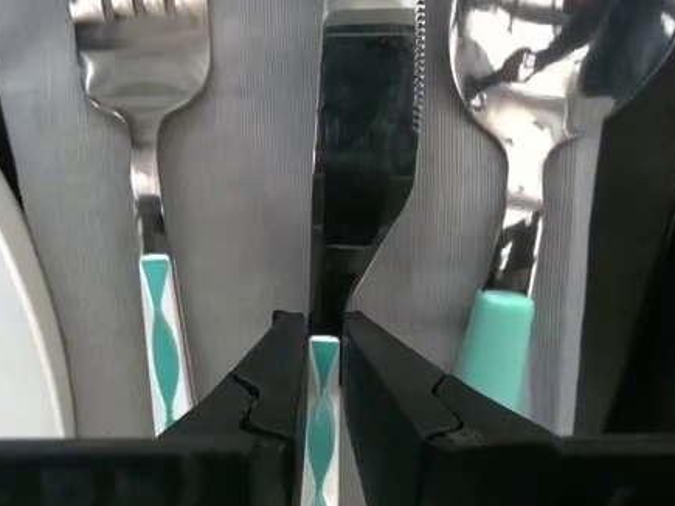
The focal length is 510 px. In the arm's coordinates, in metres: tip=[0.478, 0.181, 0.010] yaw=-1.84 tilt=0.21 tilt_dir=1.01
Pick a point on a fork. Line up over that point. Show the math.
Fork: at (141, 69)
Where the gripper would land: (337, 336)
Error right in the image ~ -0.042 m
Error up in the image ~ 0.055 m
Image right, in the arm's axes = (cos(yaw), sin(yaw)) = (cos(-1.84), sin(-1.84)) = (-0.266, -0.964)
Image up, in the arm's axes = (-sin(yaw), cos(yaw)) = (0.964, -0.266)
Move = error right * image right + error up * image up = -0.042 * (-0.266, -0.964) + 0.055 * (0.964, -0.266) = (0.064, 0.026) m
New position = tip + move = (0.478, 0.181) + (0.064, 0.026) = (0.542, 0.207) m
Distance to move = sqrt(0.064**2 + 0.026**2) = 0.069 m
Lined up to begin with (within 0.02 m)? 0.069 >= 0.02, so no
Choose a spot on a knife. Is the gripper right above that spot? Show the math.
Knife: at (359, 160)
Where the gripper would land: (337, 336)
Error right in the image ~ 0.003 m
Error up in the image ~ 0.039 m
Image right, in the arm's axes = (cos(yaw), sin(yaw)) = (cos(-1.84), sin(-1.84)) = (-0.266, -0.964)
Image up, in the arm's axes = (-sin(yaw), cos(yaw)) = (0.964, -0.266)
Move = error right * image right + error up * image up = 0.003 * (-0.266, -0.964) + 0.039 * (0.964, -0.266) = (0.037, -0.013) m
New position = tip + move = (0.478, 0.181) + (0.037, -0.013) = (0.515, 0.168) m
Distance to move = sqrt(0.037**2 + (-0.013)**2) = 0.039 m
Lined up (within 0.02 m)? 0.039 >= 0.02, so no
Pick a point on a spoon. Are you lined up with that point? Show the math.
Spoon: at (498, 101)
Where the gripper would land: (337, 336)
Error right in the image ~ 0.027 m
Error up in the image ~ 0.050 m
Image right, in the arm's axes = (cos(yaw), sin(yaw)) = (cos(-1.84), sin(-1.84)) = (-0.266, -0.964)
Image up, in the arm's axes = (-sin(yaw), cos(yaw)) = (0.964, -0.266)
Move = error right * image right + error up * image up = 0.027 * (-0.266, -0.964) + 0.050 * (0.964, -0.266) = (0.041, -0.039) m
New position = tip + move = (0.478, 0.181) + (0.041, -0.039) = (0.519, 0.142) m
Distance to move = sqrt(0.041**2 + (-0.039)**2) = 0.057 m
Lined up (within 0.02 m)? 0.057 >= 0.02, so no
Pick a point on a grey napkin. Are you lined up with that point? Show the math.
Grey napkin: at (242, 208)
Where the gripper would land: (337, 336)
Error right in the image ~ -0.022 m
Error up in the image ~ 0.027 m
Image right, in the arm's axes = (cos(yaw), sin(yaw)) = (cos(-1.84), sin(-1.84)) = (-0.266, -0.964)
Image up, in the arm's axes = (-sin(yaw), cos(yaw)) = (0.964, -0.266)
Move = error right * image right + error up * image up = -0.022 * (-0.266, -0.964) + 0.027 * (0.964, -0.266) = (0.032, 0.014) m
New position = tip + move = (0.478, 0.181) + (0.032, 0.014) = (0.510, 0.195) m
Distance to move = sqrt(0.032**2 + 0.014**2) = 0.035 m
Lined up (within 0.02 m)? 0.035 >= 0.02, so no
